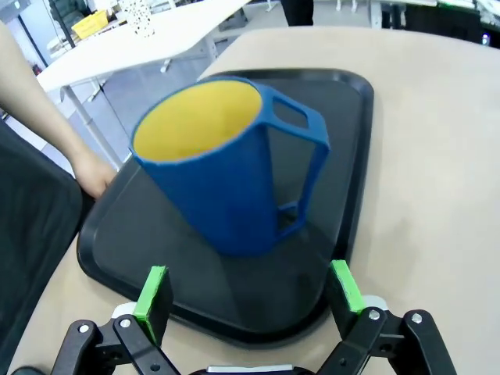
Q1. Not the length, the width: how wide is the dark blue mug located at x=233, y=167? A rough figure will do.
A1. 92 mm

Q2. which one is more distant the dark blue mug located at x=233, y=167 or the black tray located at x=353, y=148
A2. the black tray

